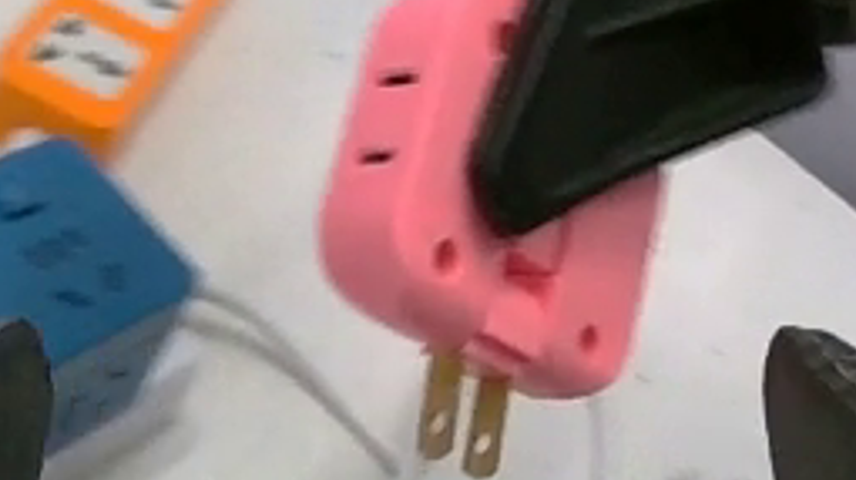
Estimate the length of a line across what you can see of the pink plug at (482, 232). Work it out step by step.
Actual size ~ 6.7 cm
Edge pixels: (363, 64), (597, 392)
Apparent size = sqrt((597 - 363)**2 + (392 - 64)**2) = 403 px
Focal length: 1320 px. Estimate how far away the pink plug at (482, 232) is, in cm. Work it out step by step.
Distance from the camera = focal length * actual size / apparent size = 1320 * 6.7 / 403 = 21.9 cm
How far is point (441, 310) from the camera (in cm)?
19.2
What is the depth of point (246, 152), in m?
0.52
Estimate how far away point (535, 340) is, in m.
0.21
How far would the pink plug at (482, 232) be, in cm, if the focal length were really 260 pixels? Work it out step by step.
Distance from the camera = focal length * actual size / apparent size = 260 * 6.7 / 403 = 4.3 cm
